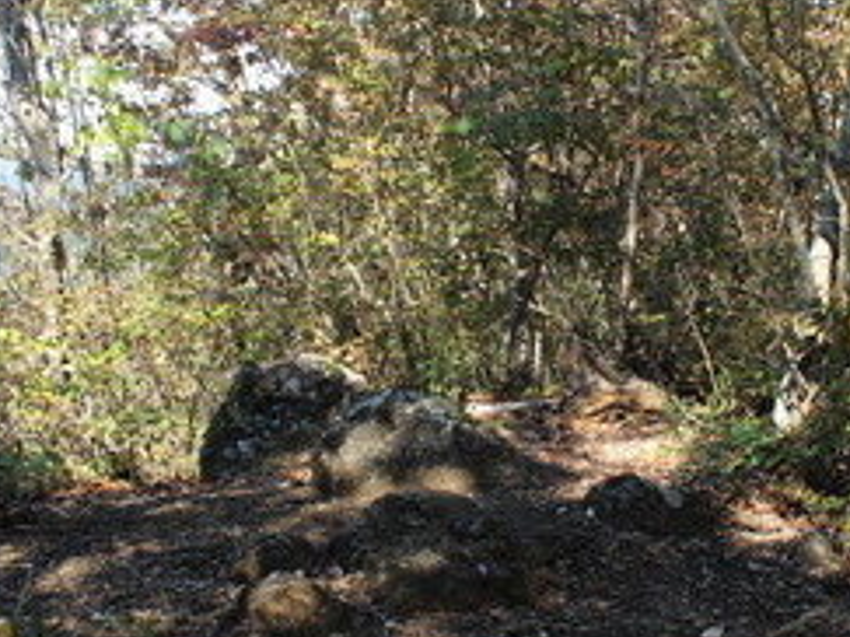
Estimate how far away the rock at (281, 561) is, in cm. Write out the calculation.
Opposite edges: (236, 563), (328, 549)
Physical size ≈ 28.7 cm
Size in the image = sqrt((328 - 236)^2 + (563 - 549)^2) = 93 px
Focal length ≈ 1350 px
Depth = focal length * physical size / size in the image = 1350 * 28.7 / 93 = 416.6 cm
